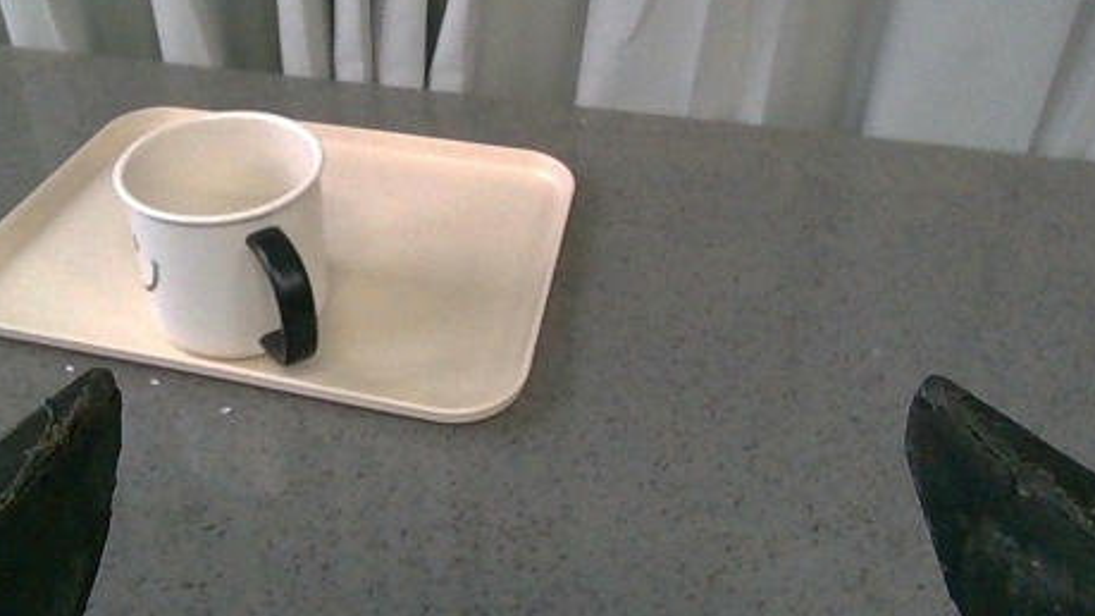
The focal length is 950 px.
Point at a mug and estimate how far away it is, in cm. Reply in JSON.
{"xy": [223, 187], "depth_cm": 47.5}
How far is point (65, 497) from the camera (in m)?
0.085
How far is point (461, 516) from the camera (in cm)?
37.6
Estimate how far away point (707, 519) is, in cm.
37.3
